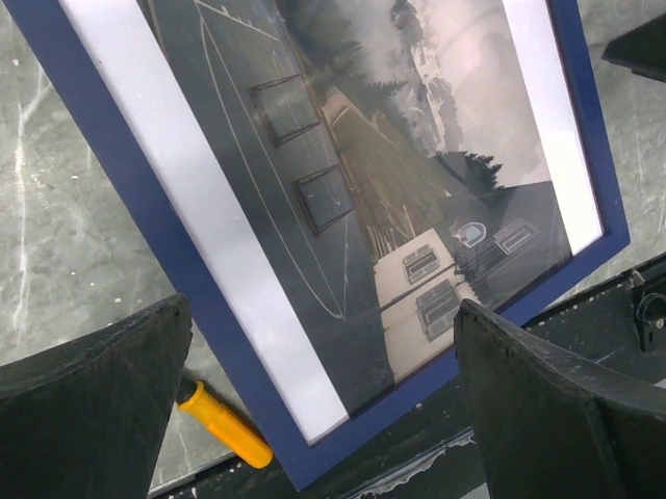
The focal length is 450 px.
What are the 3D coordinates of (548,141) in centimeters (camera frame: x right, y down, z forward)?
(16.5, -8.2, 33.9)

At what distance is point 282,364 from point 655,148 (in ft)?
1.271

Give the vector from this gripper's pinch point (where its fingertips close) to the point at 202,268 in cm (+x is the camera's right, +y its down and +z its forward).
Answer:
(-6.8, -0.8, 9.7)

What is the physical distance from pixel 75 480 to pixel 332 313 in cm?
20.9

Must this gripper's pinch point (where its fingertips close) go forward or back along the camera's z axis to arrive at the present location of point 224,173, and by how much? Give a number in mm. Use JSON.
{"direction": "forward", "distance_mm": 101}

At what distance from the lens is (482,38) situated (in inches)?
12.11

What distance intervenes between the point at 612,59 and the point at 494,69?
0.080 meters

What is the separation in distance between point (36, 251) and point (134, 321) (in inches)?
5.99

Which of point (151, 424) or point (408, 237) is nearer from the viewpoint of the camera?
point (151, 424)

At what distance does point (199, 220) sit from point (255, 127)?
61 millimetres

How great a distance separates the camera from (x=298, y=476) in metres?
0.287

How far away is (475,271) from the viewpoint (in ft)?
1.101

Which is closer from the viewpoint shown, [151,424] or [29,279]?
[151,424]

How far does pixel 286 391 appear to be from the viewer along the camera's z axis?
0.918 ft

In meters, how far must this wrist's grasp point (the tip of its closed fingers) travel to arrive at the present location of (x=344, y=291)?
0.143

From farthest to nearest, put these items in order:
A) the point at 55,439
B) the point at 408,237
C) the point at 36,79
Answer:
the point at 408,237 → the point at 36,79 → the point at 55,439

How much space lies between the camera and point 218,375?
0.903 ft

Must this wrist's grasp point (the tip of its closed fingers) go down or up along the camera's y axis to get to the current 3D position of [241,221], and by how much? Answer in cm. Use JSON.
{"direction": "up", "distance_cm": 3.4}

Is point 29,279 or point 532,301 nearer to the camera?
point 29,279

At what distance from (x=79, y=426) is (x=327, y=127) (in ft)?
0.720

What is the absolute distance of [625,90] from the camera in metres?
0.379

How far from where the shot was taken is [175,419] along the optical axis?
0.881ft

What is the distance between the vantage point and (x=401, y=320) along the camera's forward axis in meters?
0.314

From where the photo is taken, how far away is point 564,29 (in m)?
0.323

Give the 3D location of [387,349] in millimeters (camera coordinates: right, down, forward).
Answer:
(38, 69, 309)

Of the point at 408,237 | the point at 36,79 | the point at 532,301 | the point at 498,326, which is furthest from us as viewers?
the point at 532,301

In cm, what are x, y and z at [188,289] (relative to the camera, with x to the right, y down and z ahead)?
(-7.8, 2.2, 24.4)
